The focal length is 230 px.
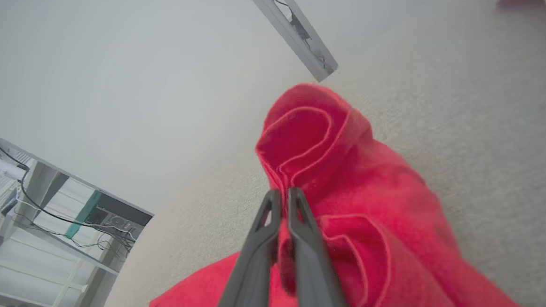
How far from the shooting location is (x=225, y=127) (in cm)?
79.8

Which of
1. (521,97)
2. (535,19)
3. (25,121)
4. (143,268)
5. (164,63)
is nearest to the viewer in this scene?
(521,97)

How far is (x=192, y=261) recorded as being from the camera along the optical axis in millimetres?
308

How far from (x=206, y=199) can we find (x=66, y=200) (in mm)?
2088

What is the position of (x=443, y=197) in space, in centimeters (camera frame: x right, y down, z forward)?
(10.2, 2.6, 13.3)

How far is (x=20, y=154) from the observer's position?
36.68 inches

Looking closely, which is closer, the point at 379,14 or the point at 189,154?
the point at 379,14

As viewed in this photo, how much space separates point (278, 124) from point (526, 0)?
25.0 centimetres

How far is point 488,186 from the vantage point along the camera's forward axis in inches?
4.72

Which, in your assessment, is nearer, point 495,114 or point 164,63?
point 495,114

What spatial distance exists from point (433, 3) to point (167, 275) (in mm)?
529

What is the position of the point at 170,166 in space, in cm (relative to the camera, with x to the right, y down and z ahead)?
(-40.7, 5.3, 93.8)

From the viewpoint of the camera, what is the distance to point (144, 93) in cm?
74.2

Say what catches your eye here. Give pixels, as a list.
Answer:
- white shelf (42, 263)

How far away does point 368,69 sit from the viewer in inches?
11.63

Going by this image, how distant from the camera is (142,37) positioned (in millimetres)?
633

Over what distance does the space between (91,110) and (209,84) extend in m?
0.436

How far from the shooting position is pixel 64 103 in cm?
78.0
